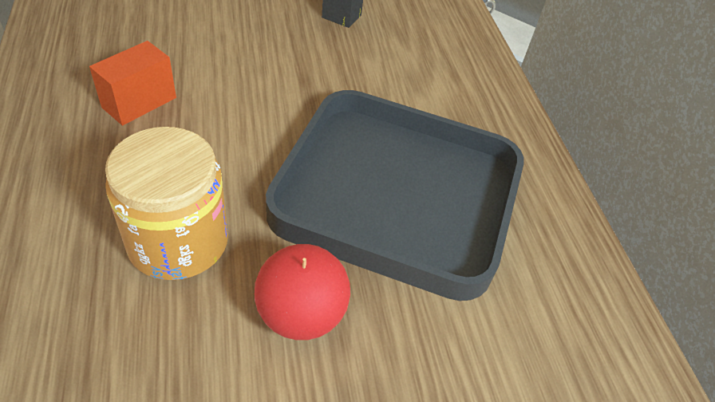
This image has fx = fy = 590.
### Going by depth from the camera, is the jar located at x=167, y=202 the nearer one relative to the tray located at x=399, y=193? True or false?
True.

### Going by depth from the camera, is point x=110, y=90 the nearer one relative to point x=316, y=250? True or false?
False.

### Going by depth from the camera, is point x=126, y=230 the nearer one relative to the block located at x=134, y=82? True or false?
True.

### Going by depth from the camera, is point x=256, y=297 the nearer one relative to point x=220, y=159? True or false?
True.

### How far does the camera sit from point x=429, y=268?
51.7 centimeters.

### What's the straight distance from the tray located at x=399, y=193 over to the block located at x=134, y=82?
29.4 centimeters.

### Estimate depth: point x=128, y=168.
45.4 centimeters.

